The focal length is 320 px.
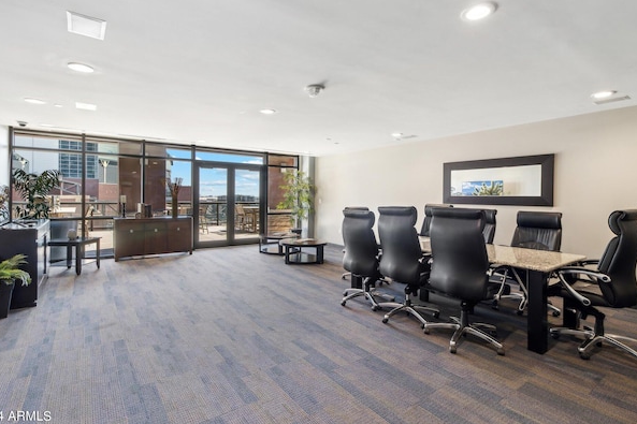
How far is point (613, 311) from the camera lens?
3830 mm

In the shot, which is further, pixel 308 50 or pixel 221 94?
pixel 221 94

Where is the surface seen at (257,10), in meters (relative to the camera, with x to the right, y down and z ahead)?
(-0.38, -1.24, 1.96)

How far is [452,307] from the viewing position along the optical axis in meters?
3.90

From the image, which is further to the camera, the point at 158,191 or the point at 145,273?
the point at 158,191

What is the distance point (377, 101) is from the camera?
3.79 m

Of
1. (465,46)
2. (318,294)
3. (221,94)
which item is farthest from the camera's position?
(318,294)

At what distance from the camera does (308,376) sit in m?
2.35

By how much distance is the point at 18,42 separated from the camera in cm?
238

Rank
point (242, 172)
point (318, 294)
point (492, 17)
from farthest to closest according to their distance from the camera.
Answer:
point (242, 172) → point (318, 294) → point (492, 17)

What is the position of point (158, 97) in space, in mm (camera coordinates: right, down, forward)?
(-1842, -1323, 3687)

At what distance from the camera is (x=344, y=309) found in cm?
372

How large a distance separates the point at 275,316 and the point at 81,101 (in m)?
3.49

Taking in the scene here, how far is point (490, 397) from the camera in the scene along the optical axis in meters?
2.12

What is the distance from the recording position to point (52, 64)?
2.80m

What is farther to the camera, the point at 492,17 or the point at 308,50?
the point at 308,50

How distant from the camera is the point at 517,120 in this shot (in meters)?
4.66

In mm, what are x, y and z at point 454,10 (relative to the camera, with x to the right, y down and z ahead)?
(820, -1215, 1929)

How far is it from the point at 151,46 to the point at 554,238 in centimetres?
451

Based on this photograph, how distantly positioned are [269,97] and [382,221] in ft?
6.25

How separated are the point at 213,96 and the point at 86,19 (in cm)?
162

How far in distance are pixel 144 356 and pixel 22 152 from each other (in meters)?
5.64

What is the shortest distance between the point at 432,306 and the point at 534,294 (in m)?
1.34
